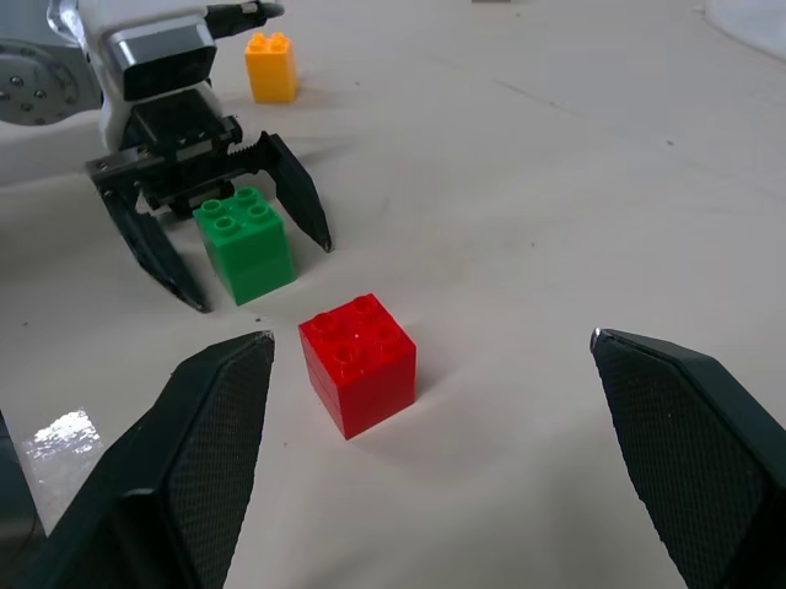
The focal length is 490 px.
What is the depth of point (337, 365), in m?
0.157
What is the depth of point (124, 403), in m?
0.186
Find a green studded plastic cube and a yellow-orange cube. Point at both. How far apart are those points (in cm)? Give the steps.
Green studded plastic cube: at (243, 238), depth ≈ 20.5 cm
Yellow-orange cube: at (268, 54), depth ≈ 34.8 cm
Offset across the image ≈ 15.0 cm
Depth offset = 34.8 - 20.5 = 14.3 cm
Distance = √(offset across the image² + depth offset²) = √(15.0² + 14.3²) = 20.7 cm
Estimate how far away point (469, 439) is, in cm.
17.1
